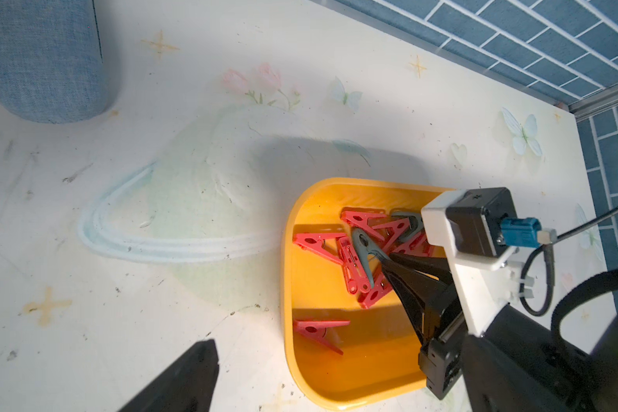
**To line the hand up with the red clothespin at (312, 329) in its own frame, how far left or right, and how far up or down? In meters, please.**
Move 0.026 meters left and 0.133 meters down.

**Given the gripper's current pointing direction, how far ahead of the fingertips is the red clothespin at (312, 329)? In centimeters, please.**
10.5 centimeters from the fingertips.

